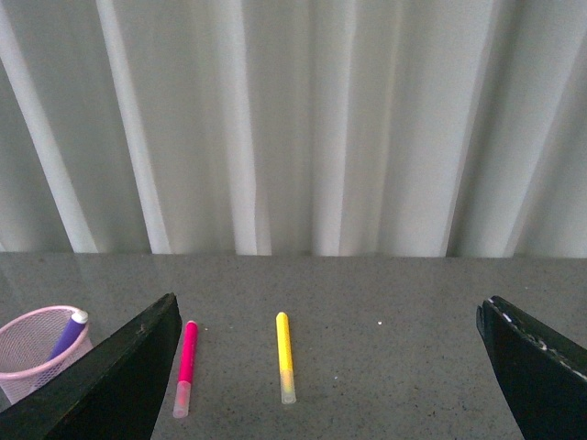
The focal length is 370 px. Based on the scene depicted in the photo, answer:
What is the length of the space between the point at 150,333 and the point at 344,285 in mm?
513

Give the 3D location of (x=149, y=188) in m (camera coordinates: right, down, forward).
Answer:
(-0.231, -0.058, 0.584)

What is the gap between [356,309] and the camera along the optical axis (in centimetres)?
52.7

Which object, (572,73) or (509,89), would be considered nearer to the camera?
(572,73)

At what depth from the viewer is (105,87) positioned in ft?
1.802

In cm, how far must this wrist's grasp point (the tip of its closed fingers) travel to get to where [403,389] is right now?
37.0

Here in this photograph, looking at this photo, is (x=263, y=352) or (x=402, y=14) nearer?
(x=263, y=352)

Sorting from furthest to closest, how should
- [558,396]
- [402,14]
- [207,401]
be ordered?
[402,14]
[207,401]
[558,396]

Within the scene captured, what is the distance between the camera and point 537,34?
1.596ft

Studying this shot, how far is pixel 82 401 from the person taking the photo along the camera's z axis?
0.205 feet

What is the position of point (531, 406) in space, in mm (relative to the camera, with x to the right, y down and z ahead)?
(53, 41, 80)

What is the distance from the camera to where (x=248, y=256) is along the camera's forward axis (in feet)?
2.149

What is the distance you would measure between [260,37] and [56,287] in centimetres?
49.3

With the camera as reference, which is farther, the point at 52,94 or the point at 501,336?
the point at 52,94

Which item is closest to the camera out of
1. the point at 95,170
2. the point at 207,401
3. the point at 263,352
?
the point at 207,401

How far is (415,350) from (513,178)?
32.7cm

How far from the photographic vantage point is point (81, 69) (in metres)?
0.531

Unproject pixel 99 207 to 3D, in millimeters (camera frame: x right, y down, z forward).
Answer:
(-340, -29, 635)

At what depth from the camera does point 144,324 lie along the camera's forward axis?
0.084 meters

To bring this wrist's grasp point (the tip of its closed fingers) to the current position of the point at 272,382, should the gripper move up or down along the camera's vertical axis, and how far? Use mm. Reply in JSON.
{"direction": "down", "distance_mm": 160}

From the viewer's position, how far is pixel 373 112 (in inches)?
21.73

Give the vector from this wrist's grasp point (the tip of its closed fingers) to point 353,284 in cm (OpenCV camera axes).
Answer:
(8.7, 7.3, 48.0)

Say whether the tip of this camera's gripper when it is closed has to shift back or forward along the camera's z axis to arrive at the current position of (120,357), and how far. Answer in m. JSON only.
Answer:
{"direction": "back", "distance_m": 0.027}

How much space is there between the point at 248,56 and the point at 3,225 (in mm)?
543

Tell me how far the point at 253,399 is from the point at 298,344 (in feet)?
0.307

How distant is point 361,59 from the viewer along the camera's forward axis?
19.52 inches

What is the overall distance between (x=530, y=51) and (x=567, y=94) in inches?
3.11
